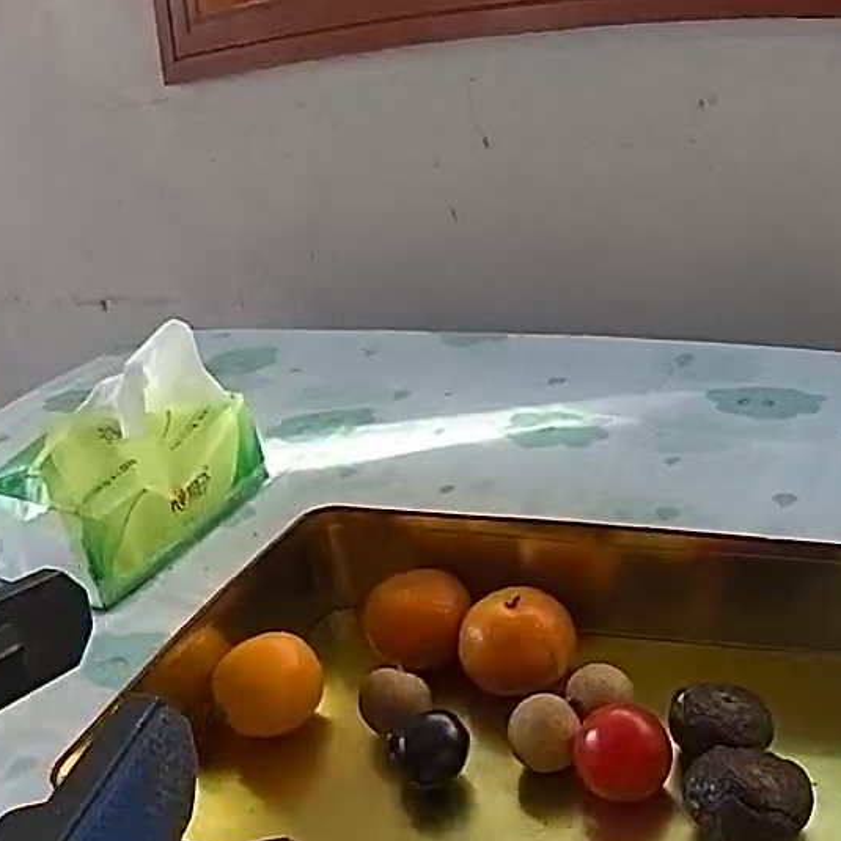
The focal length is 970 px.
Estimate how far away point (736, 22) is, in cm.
66.0
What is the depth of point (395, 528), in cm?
37.4
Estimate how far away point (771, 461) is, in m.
0.49
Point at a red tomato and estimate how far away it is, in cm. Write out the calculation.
Pixel: (623, 749)
Edges: (572, 753), (672, 753)
Span in pixels = 672 - 572 = 100 px
Actual span ≈ 3.0 cm
Depth = focal length * actual span / span in pixels = 970 * 3.0 / 100 = 29.1 cm
